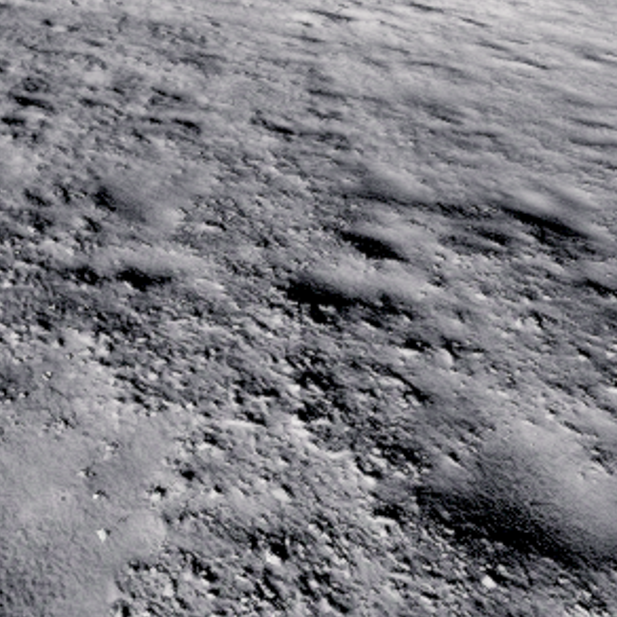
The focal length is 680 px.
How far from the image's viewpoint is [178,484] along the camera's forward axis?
11.7 feet

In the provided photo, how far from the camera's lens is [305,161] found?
25.3 ft

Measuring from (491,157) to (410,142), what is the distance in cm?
103

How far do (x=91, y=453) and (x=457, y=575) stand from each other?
6.19 feet

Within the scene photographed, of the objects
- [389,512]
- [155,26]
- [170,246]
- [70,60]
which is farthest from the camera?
[155,26]

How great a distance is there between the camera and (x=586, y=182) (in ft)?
25.4

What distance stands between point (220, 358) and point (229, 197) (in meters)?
2.63

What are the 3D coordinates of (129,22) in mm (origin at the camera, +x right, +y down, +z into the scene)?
(-4038, -6468, 14338)

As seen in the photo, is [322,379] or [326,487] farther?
[322,379]

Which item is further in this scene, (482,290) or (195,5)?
(195,5)

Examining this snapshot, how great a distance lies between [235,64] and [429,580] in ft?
33.7

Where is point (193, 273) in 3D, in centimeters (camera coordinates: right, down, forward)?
(-90, -30, 533)

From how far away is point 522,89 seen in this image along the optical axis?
37.0 ft

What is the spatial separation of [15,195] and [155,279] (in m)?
2.13

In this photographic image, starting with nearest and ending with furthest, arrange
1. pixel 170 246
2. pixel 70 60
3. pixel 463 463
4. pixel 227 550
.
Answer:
pixel 227 550 → pixel 463 463 → pixel 170 246 → pixel 70 60

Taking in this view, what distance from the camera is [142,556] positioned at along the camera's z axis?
3208 millimetres

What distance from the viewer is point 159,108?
29.9ft

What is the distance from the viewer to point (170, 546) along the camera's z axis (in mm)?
3264

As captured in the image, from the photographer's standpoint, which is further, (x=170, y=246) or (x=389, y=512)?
(x=170, y=246)

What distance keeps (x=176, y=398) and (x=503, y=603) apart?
2.00 metres

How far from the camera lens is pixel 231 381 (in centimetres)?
426

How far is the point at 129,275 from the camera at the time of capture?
5.23 m

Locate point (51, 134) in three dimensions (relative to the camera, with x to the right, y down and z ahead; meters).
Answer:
(-3.10, -2.12, 7.88)
